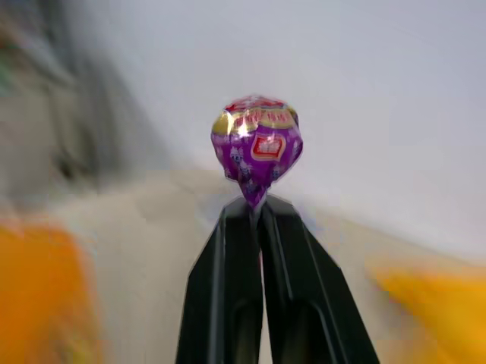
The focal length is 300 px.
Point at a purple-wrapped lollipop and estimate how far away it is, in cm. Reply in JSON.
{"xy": [255, 136], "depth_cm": 8.4}
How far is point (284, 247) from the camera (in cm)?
6.8
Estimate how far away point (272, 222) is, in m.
0.078
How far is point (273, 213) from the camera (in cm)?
8.2
